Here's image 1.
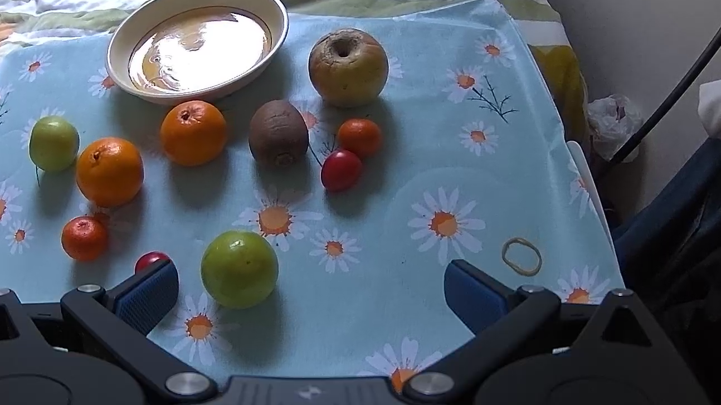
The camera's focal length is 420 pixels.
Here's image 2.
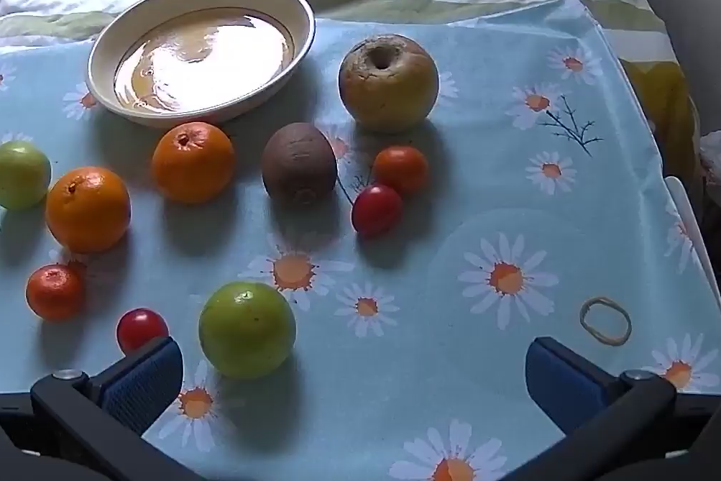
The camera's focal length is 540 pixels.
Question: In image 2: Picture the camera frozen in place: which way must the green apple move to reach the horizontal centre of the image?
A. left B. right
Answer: B

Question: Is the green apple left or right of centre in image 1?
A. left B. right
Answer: A

